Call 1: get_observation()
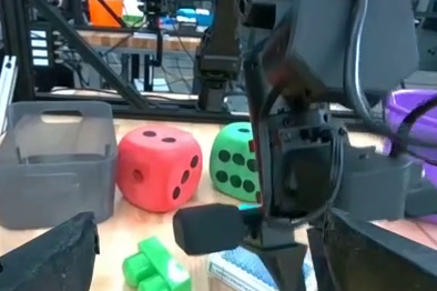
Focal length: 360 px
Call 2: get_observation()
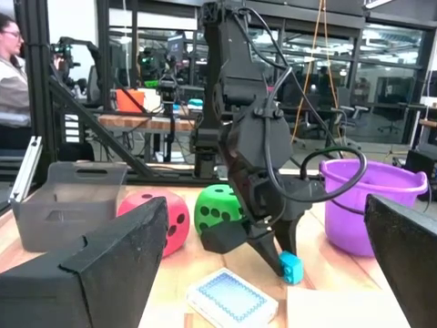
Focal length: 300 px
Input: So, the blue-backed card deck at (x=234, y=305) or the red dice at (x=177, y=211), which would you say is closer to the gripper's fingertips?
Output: blue-backed card deck
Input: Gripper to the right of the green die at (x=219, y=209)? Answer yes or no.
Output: Yes.
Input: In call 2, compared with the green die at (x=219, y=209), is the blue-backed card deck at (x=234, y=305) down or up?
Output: down
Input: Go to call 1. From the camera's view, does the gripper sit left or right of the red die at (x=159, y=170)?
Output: right
